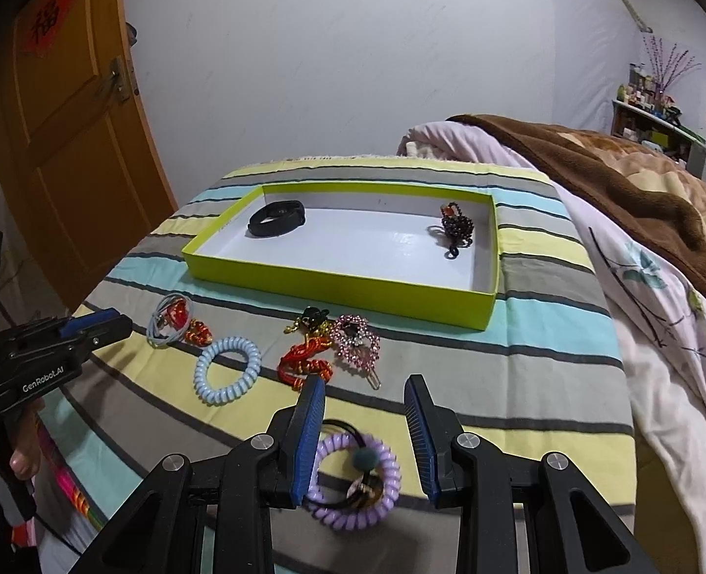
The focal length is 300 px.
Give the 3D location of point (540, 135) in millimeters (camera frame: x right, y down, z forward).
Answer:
(435, -369, 547)

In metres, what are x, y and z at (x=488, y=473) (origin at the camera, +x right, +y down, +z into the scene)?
(0.033, 0.045, 0.058)

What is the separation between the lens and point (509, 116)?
1284 millimetres

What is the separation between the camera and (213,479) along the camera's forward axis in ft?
0.206

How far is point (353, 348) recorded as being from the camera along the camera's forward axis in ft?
0.631

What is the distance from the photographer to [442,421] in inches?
3.28

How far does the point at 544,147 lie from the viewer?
0.507 m

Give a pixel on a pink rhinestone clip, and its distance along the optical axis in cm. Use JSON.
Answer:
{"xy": [357, 345], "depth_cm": 19.2}

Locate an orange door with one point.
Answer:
(65, 141)

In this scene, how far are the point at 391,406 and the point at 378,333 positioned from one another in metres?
0.056

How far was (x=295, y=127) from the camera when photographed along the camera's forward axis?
118.6 cm

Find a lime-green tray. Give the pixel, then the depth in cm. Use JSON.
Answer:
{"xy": [345, 286], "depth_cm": 20.7}

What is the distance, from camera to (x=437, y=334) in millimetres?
195

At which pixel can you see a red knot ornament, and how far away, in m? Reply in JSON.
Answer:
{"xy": [308, 362], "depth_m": 0.186}

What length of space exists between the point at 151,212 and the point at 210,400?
1.112 meters

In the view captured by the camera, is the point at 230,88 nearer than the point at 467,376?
No

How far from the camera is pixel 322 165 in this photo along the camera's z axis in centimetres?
48.0

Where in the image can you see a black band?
(277, 218)

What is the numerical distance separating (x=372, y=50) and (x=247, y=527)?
1.449 m

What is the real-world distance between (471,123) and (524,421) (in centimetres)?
70.7

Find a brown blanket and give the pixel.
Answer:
[659,200]

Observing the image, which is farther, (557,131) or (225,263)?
(557,131)

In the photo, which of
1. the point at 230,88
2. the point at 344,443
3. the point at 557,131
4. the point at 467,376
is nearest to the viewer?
the point at 344,443
